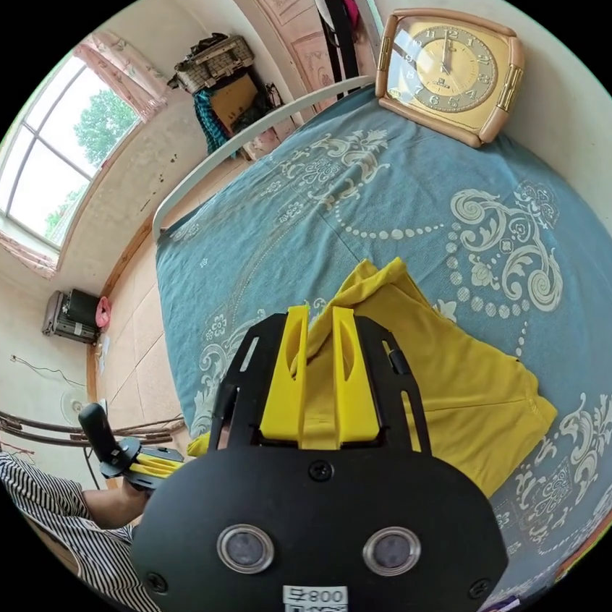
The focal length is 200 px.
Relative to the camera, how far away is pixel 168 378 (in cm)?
124.4

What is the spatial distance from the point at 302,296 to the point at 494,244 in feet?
1.06

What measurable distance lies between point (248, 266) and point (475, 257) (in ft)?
1.30

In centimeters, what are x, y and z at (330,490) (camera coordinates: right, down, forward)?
(0.5, 4.6, 3.8)

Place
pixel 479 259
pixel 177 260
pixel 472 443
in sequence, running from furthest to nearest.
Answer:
pixel 177 260 > pixel 479 259 > pixel 472 443

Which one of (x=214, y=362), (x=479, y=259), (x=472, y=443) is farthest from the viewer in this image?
(x=214, y=362)

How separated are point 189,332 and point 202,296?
8.4cm

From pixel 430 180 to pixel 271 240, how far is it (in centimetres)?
33.0

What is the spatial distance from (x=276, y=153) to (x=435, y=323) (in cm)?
59.5

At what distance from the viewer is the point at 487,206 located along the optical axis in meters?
0.24

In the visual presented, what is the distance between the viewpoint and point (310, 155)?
43.8 centimetres

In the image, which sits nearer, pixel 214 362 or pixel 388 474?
pixel 388 474

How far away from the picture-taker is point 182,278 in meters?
0.47

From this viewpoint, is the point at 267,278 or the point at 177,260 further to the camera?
the point at 177,260

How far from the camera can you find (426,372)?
20.7cm

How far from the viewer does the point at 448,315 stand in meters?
0.23

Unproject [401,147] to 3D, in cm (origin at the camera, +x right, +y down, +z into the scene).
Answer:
(20.4, -35.7, 33.9)

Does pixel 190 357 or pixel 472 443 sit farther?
pixel 190 357

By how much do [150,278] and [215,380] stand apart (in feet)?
7.14

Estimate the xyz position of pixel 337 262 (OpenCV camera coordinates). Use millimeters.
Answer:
(49, -69, 315)

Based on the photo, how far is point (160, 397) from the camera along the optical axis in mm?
1233

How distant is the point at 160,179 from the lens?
184.8 cm

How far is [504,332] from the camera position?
0.19 meters
